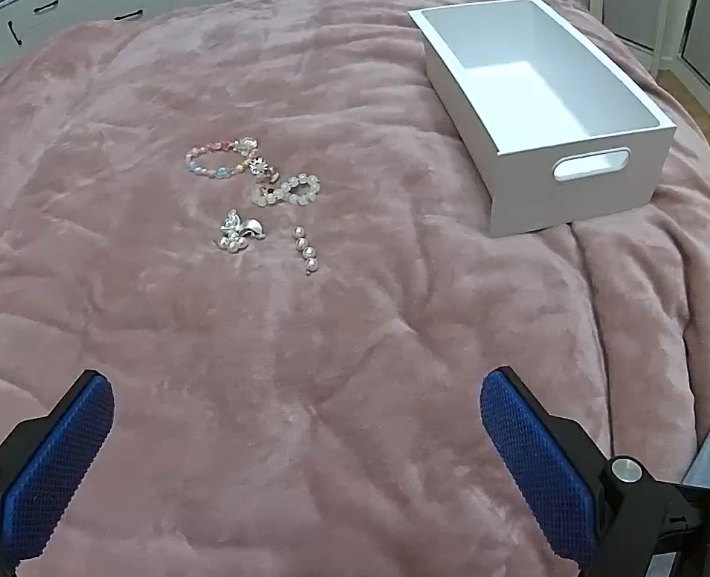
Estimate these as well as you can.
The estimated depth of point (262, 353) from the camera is 0.365 m.
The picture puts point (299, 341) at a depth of 0.369 m.
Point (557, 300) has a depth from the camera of 0.356 m.
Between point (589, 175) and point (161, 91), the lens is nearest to point (589, 175).
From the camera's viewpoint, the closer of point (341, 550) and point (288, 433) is point (341, 550).
